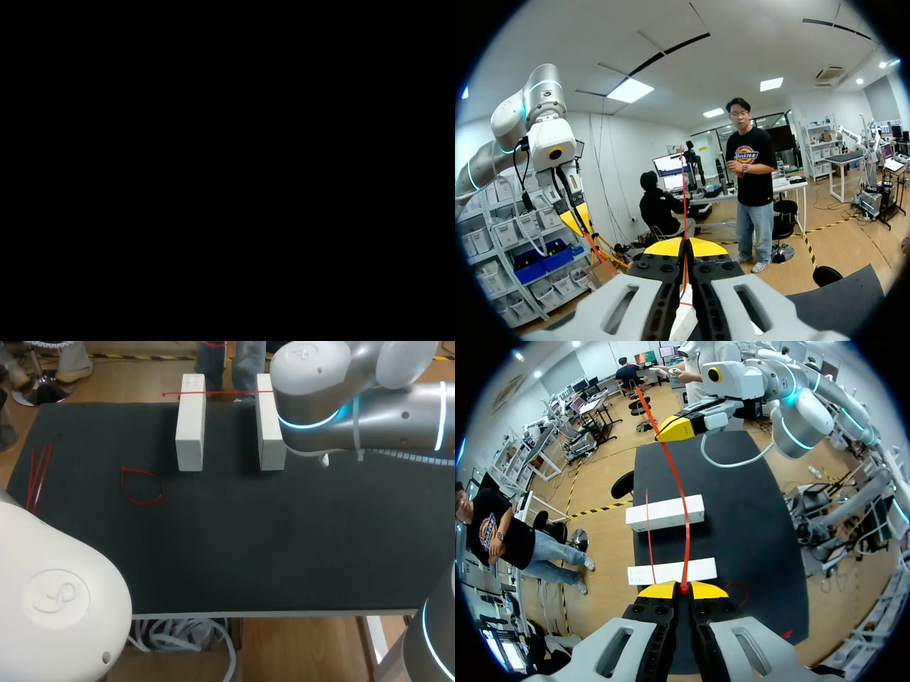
Question: how far away is the surface at column 719, row 163 from the camera in this shot
(Unit: m) Answer in JSON.
Answer: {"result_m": 5.20}

Question: The surface at column 771, row 110 — depth? (Unit: m) Answer in JSON.
Answer: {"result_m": 4.72}

Question: please estimate depth for the surface at column 626, row 101
(Unit: m) Answer in JSON.
Answer: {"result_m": 2.34}

Question: So how far away from us is the surface at column 686, row 132 in this picture? (Unit: m) Answer in JSON.
Answer: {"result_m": 6.00}

Question: What is the depth value of the surface at column 754, row 145? (Unit: m) Answer in JSON.
Answer: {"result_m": 1.07}

Question: Estimate, in the real 3D scene, the distance from the surface at column 754, row 145 to the surface at column 719, row 163. (Unit: m) Answer in JSON.
Answer: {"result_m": 4.19}

